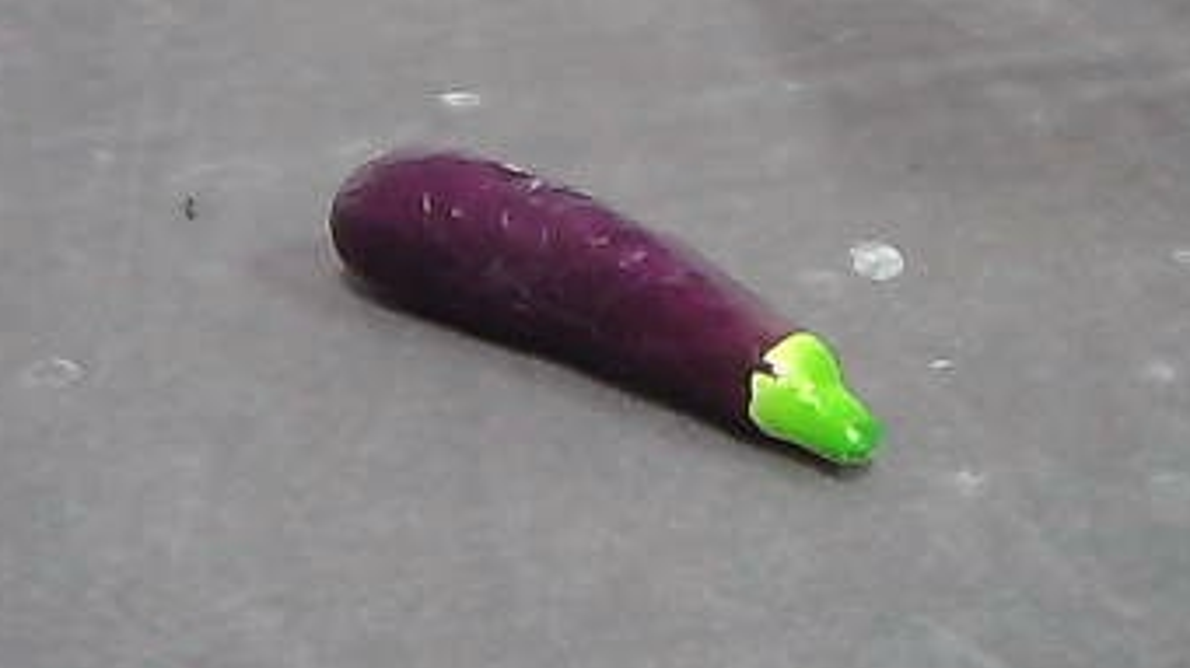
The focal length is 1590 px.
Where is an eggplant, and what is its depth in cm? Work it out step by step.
Pixel: (589, 288)
Edge pixels: (587, 372), (641, 225)
Apparent size = √((641 − 587)² + (372 − 225)²) = 157 px
Physical size ≈ 3.9 cm
Depth = focal length × physical size / apparent size = 1590 × 3.9 / 157 = 39.5 cm
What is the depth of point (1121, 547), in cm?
33.9
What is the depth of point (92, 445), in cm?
38.1
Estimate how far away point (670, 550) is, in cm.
34.2
